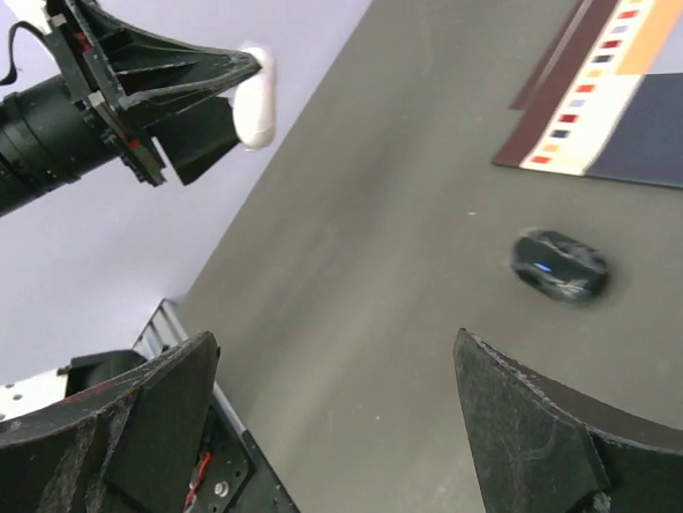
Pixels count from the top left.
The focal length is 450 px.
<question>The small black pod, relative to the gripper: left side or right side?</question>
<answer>Right</answer>
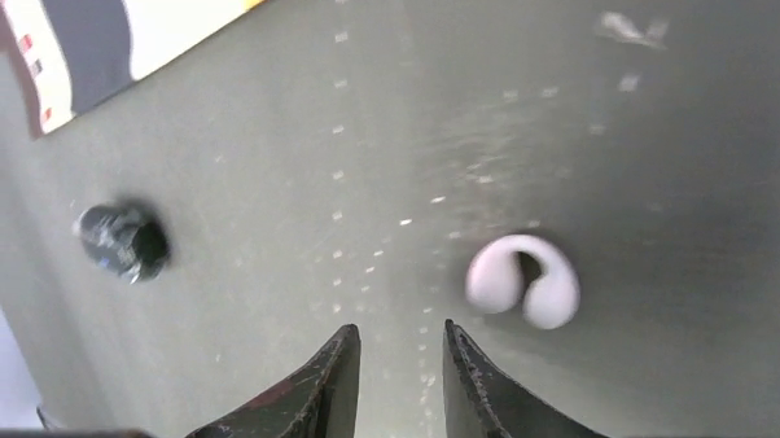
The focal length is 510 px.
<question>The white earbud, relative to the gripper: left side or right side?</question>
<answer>Right</answer>
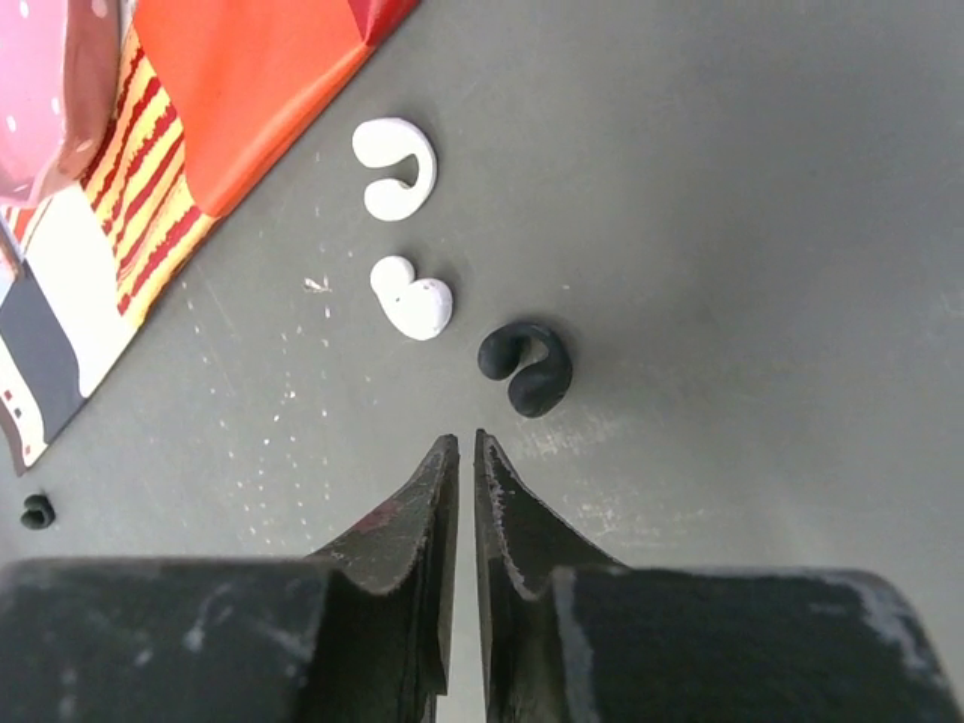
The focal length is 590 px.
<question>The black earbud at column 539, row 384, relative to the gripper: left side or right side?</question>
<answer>Right</answer>
